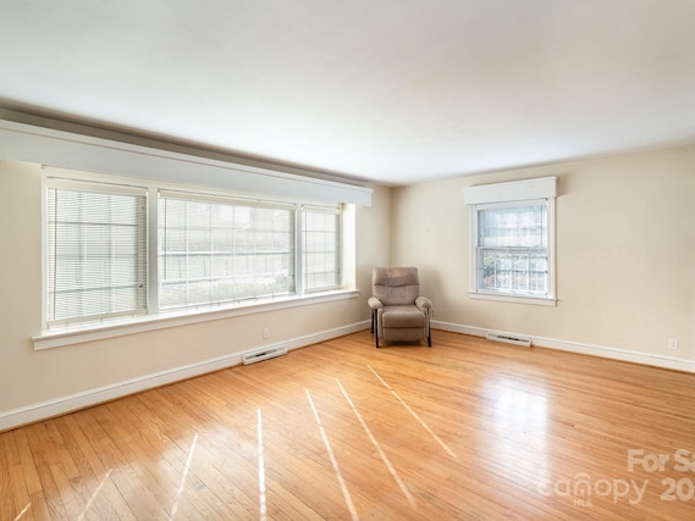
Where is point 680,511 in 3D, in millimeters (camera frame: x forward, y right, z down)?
(1638, 1655, 1248)

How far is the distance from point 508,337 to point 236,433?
363 centimetres

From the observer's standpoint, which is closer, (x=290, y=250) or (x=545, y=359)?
(x=545, y=359)

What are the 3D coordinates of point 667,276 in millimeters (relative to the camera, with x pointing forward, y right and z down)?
(3503, 3390, 169)

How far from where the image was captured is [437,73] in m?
2.02

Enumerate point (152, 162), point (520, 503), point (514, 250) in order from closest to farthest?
point (520, 503)
point (152, 162)
point (514, 250)

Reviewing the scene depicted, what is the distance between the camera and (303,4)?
144cm

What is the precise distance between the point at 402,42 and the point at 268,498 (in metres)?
2.45

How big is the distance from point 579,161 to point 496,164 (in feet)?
3.11

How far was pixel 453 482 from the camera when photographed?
6.27ft

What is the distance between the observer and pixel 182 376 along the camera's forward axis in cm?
354

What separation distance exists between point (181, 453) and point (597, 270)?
14.7 ft

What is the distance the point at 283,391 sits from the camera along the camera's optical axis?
3233 millimetres

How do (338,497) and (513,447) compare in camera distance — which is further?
(513,447)

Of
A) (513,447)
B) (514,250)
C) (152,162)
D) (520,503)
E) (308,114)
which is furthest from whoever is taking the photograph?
(514,250)

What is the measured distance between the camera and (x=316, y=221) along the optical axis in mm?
5096

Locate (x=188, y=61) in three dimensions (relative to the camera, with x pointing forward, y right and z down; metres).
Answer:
(1.93, -0.86, -1.09)

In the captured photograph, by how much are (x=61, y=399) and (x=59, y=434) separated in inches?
16.2

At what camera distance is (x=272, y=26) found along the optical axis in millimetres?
1601

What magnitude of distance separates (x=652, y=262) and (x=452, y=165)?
2.43 m

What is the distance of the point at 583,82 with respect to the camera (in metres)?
2.08

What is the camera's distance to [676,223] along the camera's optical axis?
3.45 meters

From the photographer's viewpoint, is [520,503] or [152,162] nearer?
[520,503]
